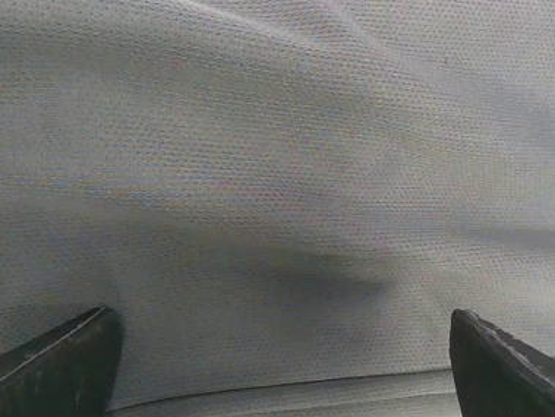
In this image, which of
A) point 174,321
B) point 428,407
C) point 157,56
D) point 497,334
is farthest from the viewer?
point 428,407

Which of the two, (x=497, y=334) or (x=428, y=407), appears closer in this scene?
(x=497, y=334)

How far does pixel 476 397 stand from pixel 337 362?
0.06 metres

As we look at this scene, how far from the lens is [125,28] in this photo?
0.13 meters

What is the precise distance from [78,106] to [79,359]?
0.06 meters

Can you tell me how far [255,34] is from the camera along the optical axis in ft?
0.47

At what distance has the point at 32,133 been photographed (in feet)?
0.45

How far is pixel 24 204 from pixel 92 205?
1.5 centimetres

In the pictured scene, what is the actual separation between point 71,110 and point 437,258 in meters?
0.11

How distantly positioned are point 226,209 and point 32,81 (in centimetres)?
5.4

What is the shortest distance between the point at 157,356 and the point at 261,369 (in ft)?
0.10

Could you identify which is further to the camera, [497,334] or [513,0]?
[513,0]

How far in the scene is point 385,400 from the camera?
0.18 m

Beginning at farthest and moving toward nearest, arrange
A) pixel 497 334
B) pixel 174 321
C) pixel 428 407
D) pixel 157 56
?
1. pixel 428 407
2. pixel 174 321
3. pixel 157 56
4. pixel 497 334

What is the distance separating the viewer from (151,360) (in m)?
0.16

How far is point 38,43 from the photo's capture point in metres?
0.13

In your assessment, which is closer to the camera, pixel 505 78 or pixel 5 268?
pixel 5 268

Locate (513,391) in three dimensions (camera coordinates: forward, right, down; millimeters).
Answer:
(100, 43, 33)

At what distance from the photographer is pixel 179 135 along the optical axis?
144mm

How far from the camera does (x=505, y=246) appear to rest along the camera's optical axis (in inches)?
7.24

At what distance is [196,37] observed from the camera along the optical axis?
13.9cm

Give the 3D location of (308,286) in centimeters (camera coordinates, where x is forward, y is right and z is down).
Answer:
(16.5, 0.9, 2.3)

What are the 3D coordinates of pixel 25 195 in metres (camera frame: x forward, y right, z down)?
(0.138, -0.059, -0.003)
